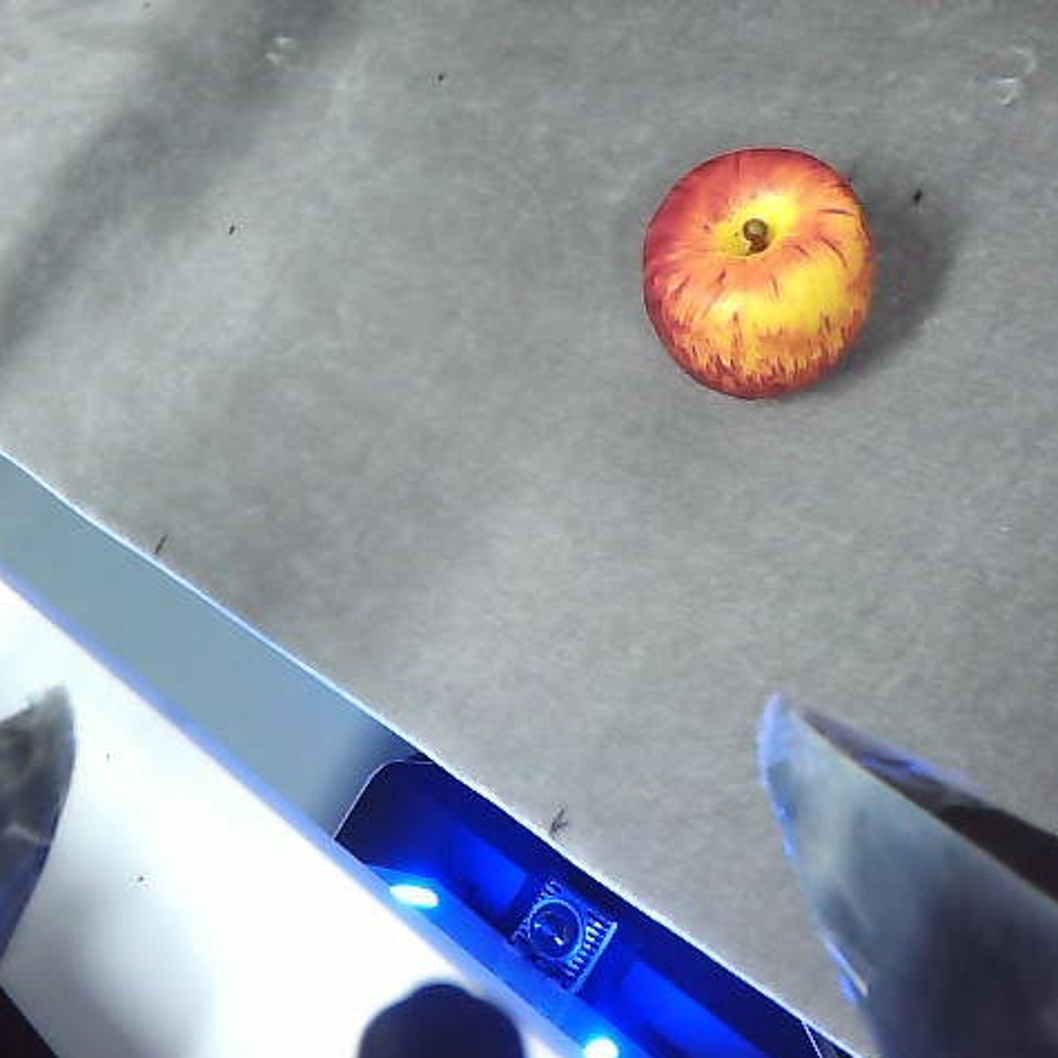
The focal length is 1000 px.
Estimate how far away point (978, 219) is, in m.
0.34
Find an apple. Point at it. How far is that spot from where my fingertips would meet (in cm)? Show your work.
Where the fingertips would meet: at (424, 725), depth ≈ 13.4 cm
Apple: at (760, 270), depth ≈ 29.7 cm
Forward = object depth - fingertip depth = 29.7 - 13.4 = 16.3 cm
Right of the fingertips ≈ 9.9 cm
Down from the fingertips ≈ -10.3 cm
Total distance = sqrt(forward^2 + right^2 + down^2) = sqrt(16.3^2 + 9.9^2 + (-10.3)^2) = 21.7 cm
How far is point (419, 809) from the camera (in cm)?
104.0
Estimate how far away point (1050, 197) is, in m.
0.33
